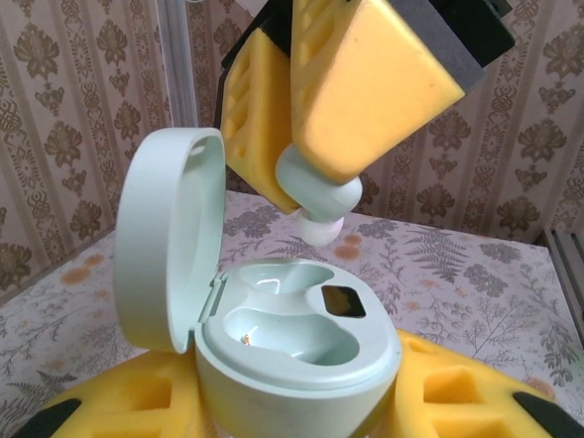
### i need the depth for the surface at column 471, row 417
5.6 centimeters

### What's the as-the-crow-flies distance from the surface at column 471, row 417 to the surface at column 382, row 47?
6.9 centimeters

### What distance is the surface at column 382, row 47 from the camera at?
7.9 centimeters

